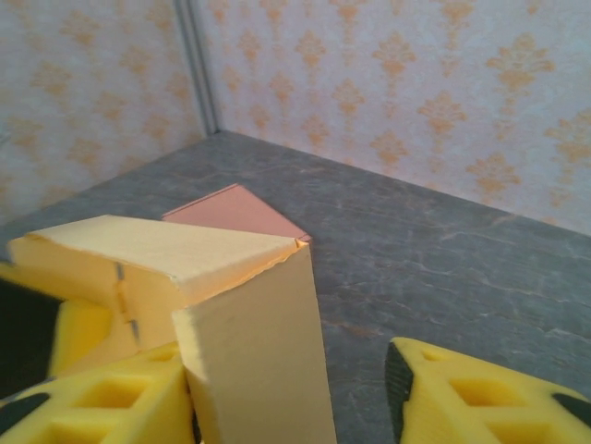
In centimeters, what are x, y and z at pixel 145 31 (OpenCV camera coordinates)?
(-27.5, -33.3, 63.9)

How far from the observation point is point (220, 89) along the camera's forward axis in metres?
0.737

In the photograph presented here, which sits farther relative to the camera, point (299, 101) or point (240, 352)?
point (299, 101)

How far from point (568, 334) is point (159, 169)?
0.592m

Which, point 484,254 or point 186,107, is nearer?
point 484,254

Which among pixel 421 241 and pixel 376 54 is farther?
pixel 376 54

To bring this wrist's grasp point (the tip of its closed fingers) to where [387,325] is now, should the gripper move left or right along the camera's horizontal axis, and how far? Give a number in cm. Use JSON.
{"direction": "right", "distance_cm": 7.6}

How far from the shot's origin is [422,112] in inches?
17.89

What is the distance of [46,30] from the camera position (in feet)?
1.772

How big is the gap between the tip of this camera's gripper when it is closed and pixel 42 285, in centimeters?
14.4

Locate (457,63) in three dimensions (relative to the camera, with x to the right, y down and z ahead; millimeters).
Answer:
(176, -173, 399)

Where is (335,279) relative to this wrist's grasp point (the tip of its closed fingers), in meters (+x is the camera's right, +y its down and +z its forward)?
(0.036, 0.025, 0.267)

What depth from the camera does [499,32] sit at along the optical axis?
1.177ft

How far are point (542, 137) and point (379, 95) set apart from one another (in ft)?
0.658

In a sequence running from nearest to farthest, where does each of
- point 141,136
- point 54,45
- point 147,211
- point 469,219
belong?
1. point 469,219
2. point 147,211
3. point 54,45
4. point 141,136

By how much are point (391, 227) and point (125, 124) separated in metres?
0.529

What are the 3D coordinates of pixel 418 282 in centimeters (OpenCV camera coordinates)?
(11.5, 6.1, 34.7)

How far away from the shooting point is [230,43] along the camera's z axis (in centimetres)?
65.2

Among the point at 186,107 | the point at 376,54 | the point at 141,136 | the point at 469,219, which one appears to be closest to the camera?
the point at 469,219

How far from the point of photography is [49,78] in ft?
1.842

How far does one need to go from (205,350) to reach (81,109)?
0.675 meters

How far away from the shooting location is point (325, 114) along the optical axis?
568 millimetres

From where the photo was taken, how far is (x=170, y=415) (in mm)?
67

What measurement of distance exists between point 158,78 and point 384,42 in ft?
1.460

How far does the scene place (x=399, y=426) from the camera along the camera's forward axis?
8.7 centimetres

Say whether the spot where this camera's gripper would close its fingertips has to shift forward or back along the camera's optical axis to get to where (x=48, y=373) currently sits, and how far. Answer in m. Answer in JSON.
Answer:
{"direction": "forward", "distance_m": 0.070}

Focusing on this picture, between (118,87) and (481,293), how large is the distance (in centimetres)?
65.4
